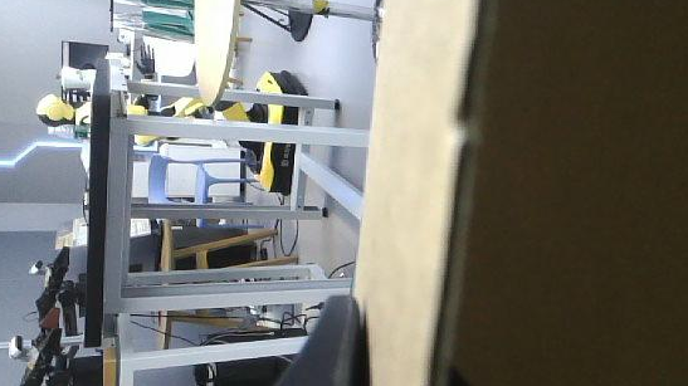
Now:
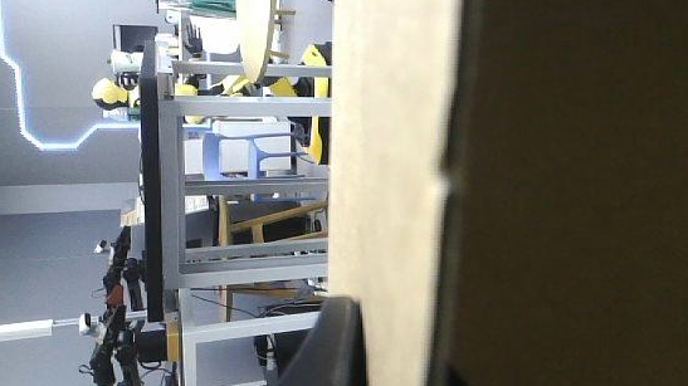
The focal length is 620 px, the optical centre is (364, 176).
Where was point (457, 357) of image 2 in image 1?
moved
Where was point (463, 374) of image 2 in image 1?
moved
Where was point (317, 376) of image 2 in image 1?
on the gripper
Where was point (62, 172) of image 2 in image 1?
out of view
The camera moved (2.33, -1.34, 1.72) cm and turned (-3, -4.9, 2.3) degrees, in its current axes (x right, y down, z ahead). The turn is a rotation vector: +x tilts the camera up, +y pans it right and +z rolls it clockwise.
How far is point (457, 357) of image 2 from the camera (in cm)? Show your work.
In image 1: it moved, so can't triangulate
Estimated depth ≈ 7.3 cm
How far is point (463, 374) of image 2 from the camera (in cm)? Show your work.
In image 1: it moved, so can't triangulate
Estimated depth ≈ 7.4 cm
